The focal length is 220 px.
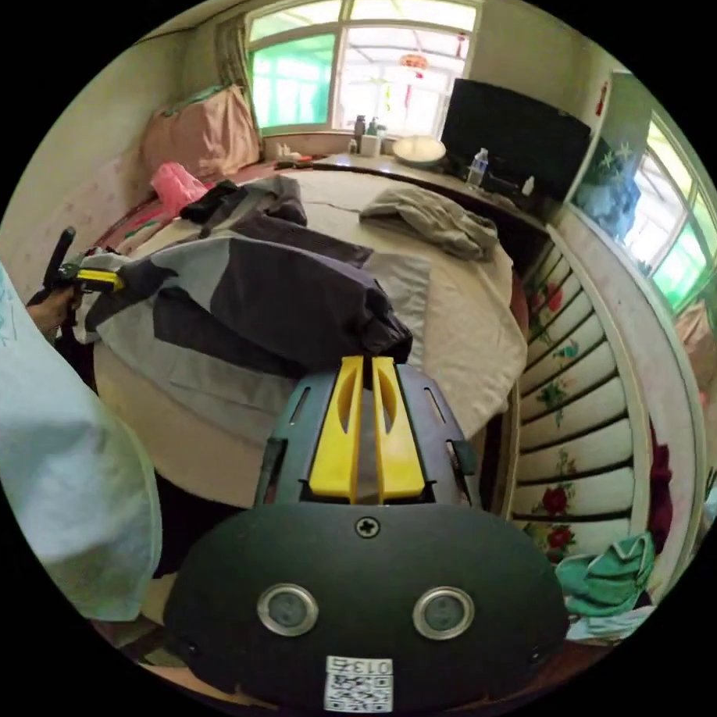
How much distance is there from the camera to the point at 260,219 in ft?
1.50

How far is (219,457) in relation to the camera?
0.859ft

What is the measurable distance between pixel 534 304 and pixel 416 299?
998mm

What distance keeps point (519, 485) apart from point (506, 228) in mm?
1266

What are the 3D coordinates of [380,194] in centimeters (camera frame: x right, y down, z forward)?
(7.0, -54.0, 60.2)

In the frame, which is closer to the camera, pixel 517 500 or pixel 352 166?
pixel 517 500

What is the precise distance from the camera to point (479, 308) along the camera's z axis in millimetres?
440

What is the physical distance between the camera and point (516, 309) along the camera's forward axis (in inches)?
18.03

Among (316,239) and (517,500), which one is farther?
(517,500)

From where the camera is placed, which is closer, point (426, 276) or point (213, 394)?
point (213, 394)

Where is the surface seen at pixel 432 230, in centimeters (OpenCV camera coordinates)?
(20.7, -36.4, 53.6)

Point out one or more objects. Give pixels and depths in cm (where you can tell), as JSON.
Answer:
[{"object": "crumpled khaki garment", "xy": [433, 218], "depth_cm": 54.5}, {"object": "round white bowl", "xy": [417, 149]}, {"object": "dark screen", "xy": [519, 146]}, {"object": "water bottle", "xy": [476, 166]}, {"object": "bed", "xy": [472, 322], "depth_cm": 41.6}]

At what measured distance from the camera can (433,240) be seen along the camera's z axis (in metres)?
0.55

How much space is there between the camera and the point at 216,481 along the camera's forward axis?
24.6 cm

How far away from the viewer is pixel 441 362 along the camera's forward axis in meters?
0.36

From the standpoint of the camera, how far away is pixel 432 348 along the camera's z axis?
1.227 ft

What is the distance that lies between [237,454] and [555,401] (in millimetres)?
995

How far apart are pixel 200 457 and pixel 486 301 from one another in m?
0.64
